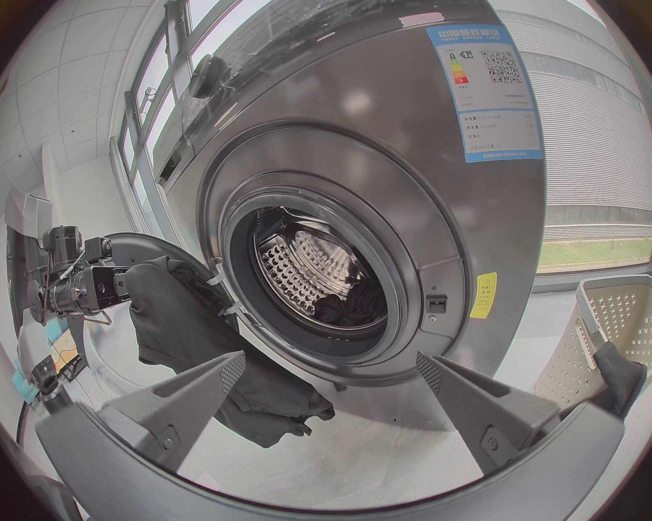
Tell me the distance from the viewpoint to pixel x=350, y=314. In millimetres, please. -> 441 millimetres.
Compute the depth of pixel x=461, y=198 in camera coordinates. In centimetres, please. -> 12 centimetres.
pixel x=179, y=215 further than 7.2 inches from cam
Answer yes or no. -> Yes.
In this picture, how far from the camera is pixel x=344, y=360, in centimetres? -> 30 centimetres.
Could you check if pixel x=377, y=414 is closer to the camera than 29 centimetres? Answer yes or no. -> No.
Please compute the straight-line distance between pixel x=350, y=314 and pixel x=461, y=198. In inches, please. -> 15 inches.
